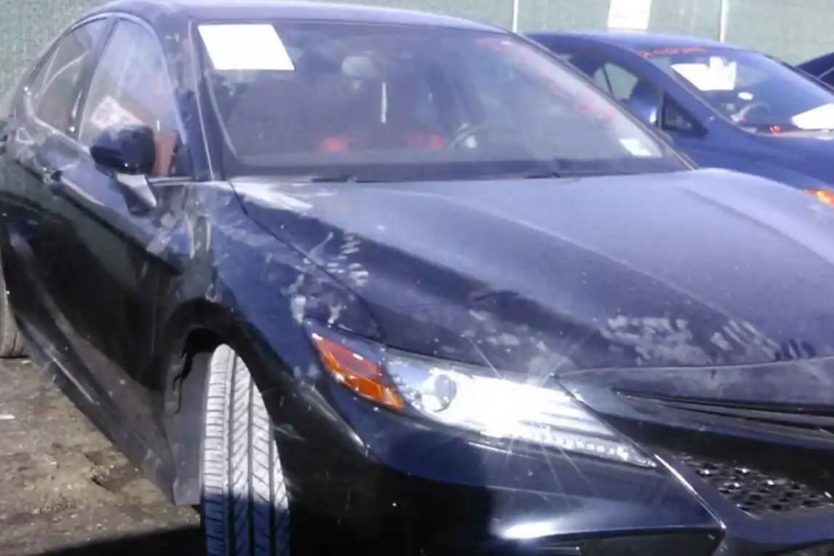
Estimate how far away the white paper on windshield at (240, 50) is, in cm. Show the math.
Endpoints: (198, 26), (294, 68)
Real size ≈ 30.7 cm
Size in pixels = sqrt((294 - 198)^2 + (68 - 26)^2) = 105 px
Focal length ≈ 1310 px
Distance from the camera = focal length * real size / size in pixels = 1310 * 30.7 / 105 = 383.0 cm
